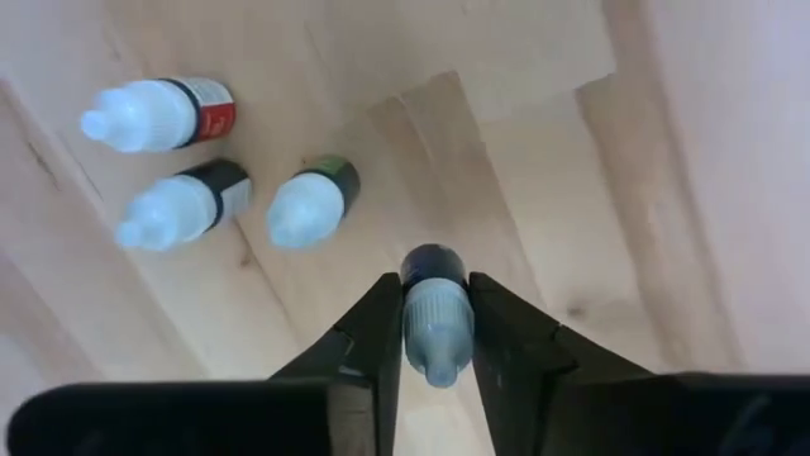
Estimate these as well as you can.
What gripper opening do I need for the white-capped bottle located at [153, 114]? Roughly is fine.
17mm.
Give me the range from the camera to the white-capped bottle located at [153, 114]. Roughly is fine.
96mm.
